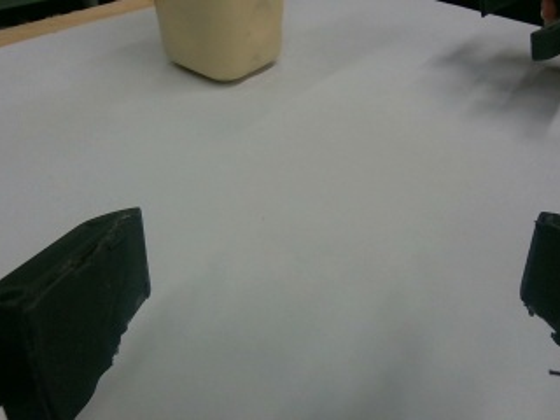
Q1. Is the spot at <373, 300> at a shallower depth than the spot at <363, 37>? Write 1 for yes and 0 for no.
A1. 1

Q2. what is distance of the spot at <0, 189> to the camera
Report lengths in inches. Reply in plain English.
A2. From the viewpoint of this photo, the spot at <0, 189> is 8.8 in away.

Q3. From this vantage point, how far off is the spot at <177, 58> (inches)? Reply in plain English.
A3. From where the picture was taken, the spot at <177, 58> is about 12.7 in away.

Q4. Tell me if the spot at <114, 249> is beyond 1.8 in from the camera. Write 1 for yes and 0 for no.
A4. 1

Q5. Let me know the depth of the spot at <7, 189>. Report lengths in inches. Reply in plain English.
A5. The spot at <7, 189> is at a depth of 8.8 in.

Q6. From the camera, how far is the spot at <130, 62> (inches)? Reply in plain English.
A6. Along the camera's viewing axis, the spot at <130, 62> is 13.5 in out.

